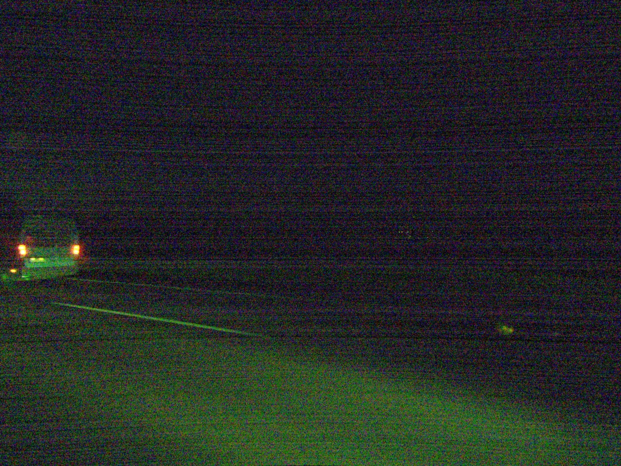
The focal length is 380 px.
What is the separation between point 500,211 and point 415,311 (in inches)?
674

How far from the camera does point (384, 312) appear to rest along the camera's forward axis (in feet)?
27.9

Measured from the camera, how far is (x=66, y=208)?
13.7 meters

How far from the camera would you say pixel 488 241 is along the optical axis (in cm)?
2450

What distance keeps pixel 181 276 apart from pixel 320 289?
7503 millimetres

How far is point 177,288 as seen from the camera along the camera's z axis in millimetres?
12824

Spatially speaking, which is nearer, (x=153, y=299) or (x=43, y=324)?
(x=43, y=324)

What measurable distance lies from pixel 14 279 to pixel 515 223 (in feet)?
82.9

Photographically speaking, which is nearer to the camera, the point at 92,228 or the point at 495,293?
the point at 495,293

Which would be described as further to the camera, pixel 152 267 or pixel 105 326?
pixel 152 267

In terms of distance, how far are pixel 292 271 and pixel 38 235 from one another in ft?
28.7

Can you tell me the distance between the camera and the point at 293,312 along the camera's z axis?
8507 millimetres

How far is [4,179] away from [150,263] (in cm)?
3230

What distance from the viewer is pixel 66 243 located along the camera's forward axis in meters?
13.0

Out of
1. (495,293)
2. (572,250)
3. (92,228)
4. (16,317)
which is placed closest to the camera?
(16,317)

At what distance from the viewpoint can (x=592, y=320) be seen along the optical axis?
7509mm

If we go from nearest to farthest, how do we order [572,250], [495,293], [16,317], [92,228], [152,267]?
[16,317] < [495,293] < [92,228] < [152,267] < [572,250]

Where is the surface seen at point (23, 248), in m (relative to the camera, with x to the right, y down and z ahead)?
(-9.87, 0.51, 12.85)

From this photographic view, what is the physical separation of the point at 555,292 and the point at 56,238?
614 inches

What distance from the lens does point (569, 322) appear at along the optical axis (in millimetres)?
7437

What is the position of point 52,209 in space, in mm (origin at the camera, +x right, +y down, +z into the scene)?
(-9195, -805, 13394)

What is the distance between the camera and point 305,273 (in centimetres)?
1439

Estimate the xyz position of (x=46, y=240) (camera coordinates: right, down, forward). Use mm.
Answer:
(-8800, 229, 12478)
